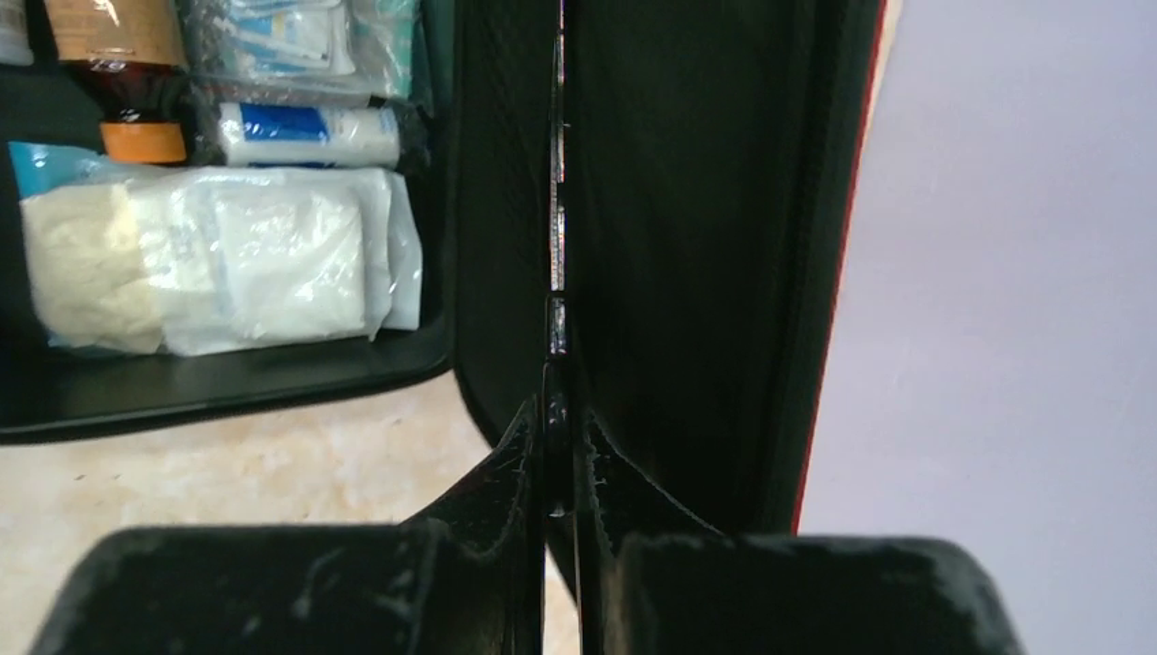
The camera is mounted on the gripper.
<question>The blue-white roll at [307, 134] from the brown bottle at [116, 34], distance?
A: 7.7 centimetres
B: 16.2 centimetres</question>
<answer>A</answer>
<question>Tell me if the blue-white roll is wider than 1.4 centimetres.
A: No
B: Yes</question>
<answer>B</answer>
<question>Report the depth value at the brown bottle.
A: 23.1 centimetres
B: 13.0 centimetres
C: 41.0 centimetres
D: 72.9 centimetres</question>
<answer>A</answer>
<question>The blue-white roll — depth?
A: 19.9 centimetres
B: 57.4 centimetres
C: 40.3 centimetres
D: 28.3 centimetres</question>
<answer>D</answer>
